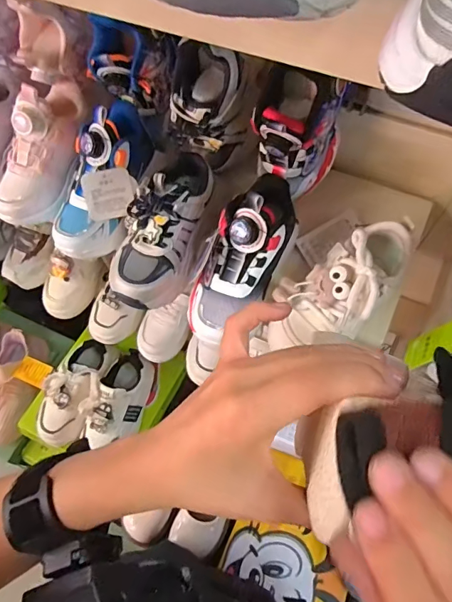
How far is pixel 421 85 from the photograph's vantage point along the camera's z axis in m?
0.132

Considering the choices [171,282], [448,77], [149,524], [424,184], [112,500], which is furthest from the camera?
[149,524]

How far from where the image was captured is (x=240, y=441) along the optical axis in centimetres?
18.5

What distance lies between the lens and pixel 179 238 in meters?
0.447

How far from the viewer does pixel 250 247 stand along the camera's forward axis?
421 mm

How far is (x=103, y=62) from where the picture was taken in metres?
0.420

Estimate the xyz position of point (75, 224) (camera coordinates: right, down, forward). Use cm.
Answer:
(-17.3, -8.8, 48.5)

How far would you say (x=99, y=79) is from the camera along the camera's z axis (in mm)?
458

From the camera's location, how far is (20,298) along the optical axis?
92.6cm

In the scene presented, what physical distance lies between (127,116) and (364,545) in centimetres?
47.8

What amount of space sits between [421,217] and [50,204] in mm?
442

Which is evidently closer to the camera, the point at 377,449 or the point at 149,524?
the point at 377,449

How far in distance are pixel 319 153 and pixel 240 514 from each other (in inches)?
14.34

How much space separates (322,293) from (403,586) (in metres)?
0.296

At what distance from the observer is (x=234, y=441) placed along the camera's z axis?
0.611 feet

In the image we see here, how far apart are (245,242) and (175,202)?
80 mm

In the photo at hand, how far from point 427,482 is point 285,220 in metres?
0.336

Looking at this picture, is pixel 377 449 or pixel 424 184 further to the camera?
pixel 424 184

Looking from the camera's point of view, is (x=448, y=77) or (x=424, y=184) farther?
(x=424, y=184)

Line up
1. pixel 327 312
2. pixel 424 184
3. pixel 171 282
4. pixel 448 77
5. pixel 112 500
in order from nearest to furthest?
pixel 448 77, pixel 112 500, pixel 327 312, pixel 171 282, pixel 424 184

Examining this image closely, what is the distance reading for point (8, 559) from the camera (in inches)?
10.09

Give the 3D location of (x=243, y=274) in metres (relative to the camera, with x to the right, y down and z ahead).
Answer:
(0.017, -0.027, 0.427)

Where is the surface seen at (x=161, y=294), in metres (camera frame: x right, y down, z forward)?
(-0.070, -0.007, 0.456)
